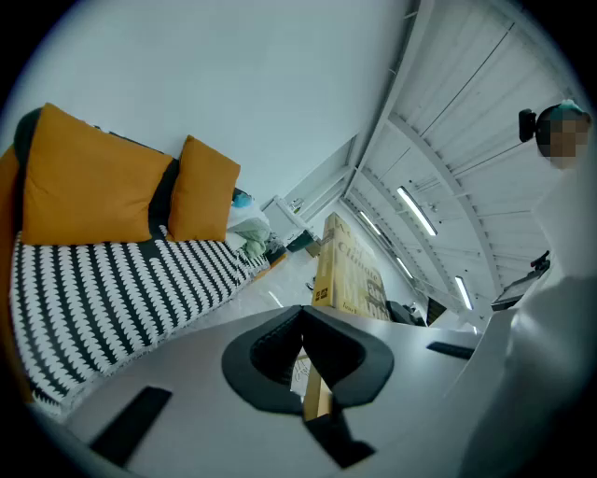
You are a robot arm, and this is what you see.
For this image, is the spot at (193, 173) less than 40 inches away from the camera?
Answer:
Yes.
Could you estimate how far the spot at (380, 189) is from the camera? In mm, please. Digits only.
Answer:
2905
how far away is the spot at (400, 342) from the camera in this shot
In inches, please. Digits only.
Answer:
2.1
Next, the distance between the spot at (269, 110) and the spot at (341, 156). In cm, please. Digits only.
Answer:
221.2
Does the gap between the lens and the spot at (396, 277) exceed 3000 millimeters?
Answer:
Yes.
